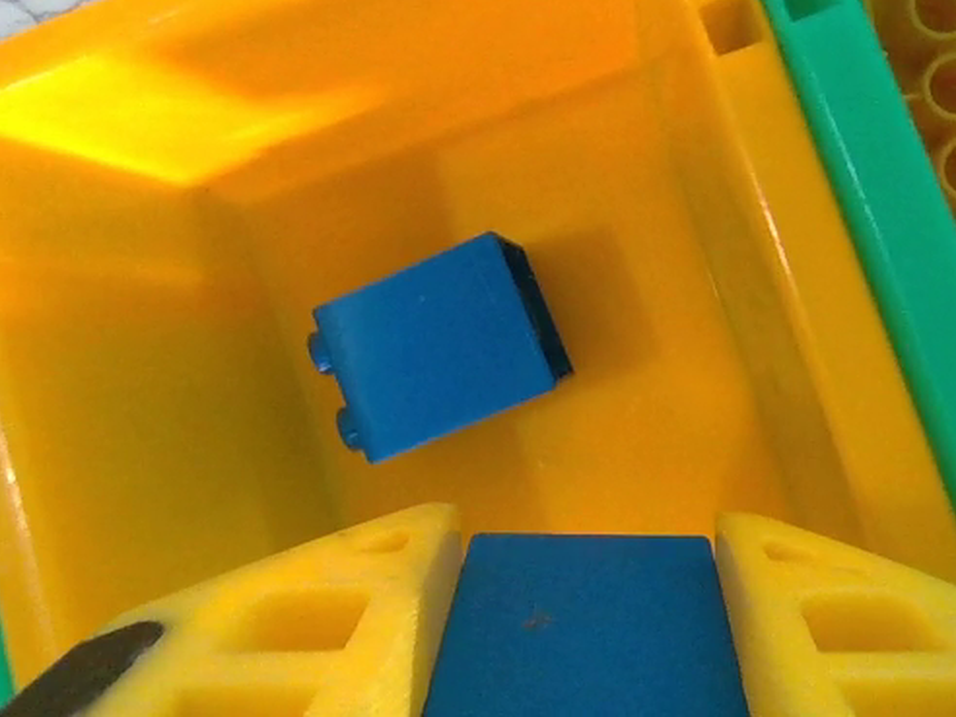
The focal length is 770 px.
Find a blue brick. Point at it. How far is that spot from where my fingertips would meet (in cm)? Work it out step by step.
Where the fingertips would meet: pixel (587, 552), depth ≈ 9.3 cm
Blue brick: pixel (583, 640), depth ≈ 7.4 cm
Ahead = object depth − fingertip depth = 7.4 − 9.3 = -1.9 cm
Right of the fingertips ≈ 0.0 cm
Down from the fingertips ≈ 0.1 cm
Distance = √(ahead² + right² + down²) = √((-1.9)² + 0.0² + 0.1²) = 1.9 cm
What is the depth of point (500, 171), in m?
0.175
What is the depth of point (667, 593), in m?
0.080
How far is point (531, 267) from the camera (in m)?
0.173
